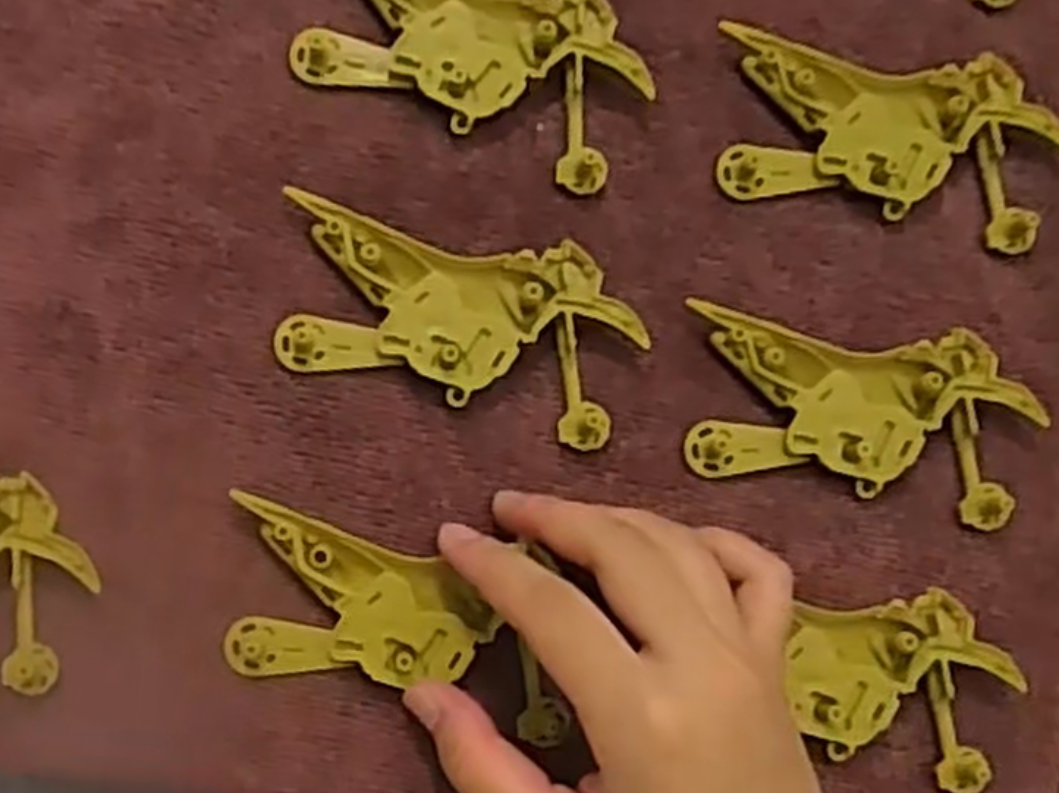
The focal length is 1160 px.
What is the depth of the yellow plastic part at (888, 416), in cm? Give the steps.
Opposite edges: (711, 345), (1047, 412)
Actual span: about 10.0 cm
Span in pixels = sqrt((1047 - 711)^2 + (412 - 345)^2) = 343 px
Distance from the camera = focal length * actual span / span in pixels = 1160 * 10.0 / 343 = 33.8 cm
